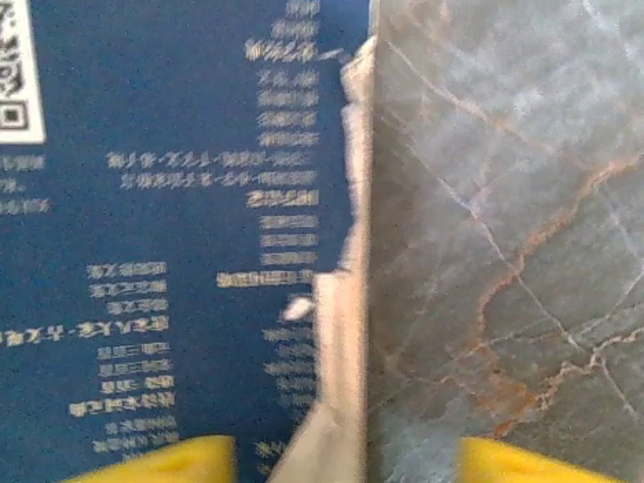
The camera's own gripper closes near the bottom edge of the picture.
Input: What vertical offset, in the gripper frame, lies between the book at <136, 110> and the gripper's approach axis?
Output: Up 5.6 centimeters
Input: What lateral correction lines the TCP up with the book at <136, 110>?
Output: Left 3.5 centimeters
Input: Approach-axis distance from fingertips to the book at <136, 110>, please.
Output: Approx. 2.2 centimeters
